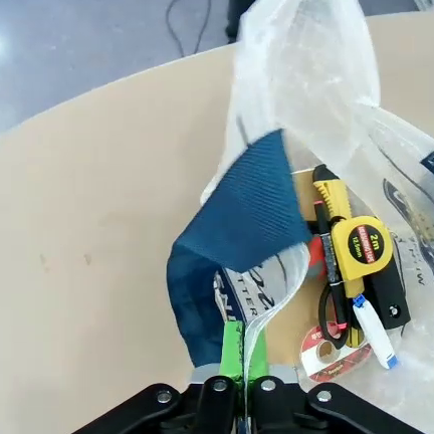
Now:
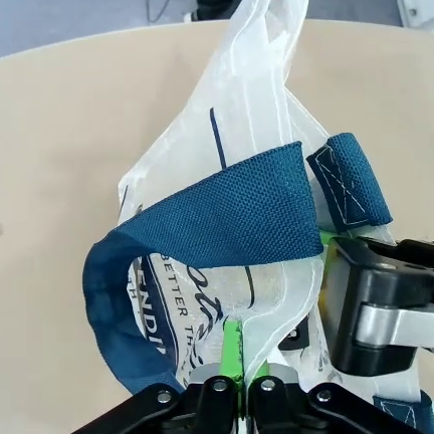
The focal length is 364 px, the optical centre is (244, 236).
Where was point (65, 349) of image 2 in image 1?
[166, 364]
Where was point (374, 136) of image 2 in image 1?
[422, 116]
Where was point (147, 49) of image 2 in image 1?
[197, 75]
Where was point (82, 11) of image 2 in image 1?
[117, 62]
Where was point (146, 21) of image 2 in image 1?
[180, 61]
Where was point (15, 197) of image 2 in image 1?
[99, 227]
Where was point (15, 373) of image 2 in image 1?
[117, 395]
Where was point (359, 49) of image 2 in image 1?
[388, 39]
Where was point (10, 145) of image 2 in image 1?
[86, 180]
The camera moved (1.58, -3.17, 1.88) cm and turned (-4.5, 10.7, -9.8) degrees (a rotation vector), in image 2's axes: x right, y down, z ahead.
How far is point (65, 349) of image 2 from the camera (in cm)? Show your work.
In image 1: (166, 364)
Lens distortion: too large to triangulate
Depth by eye ≈ 35.1 cm
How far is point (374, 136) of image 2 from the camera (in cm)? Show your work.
In image 1: (422, 116)
Lens distortion: too large to triangulate
Depth by eye ≈ 46.5 cm
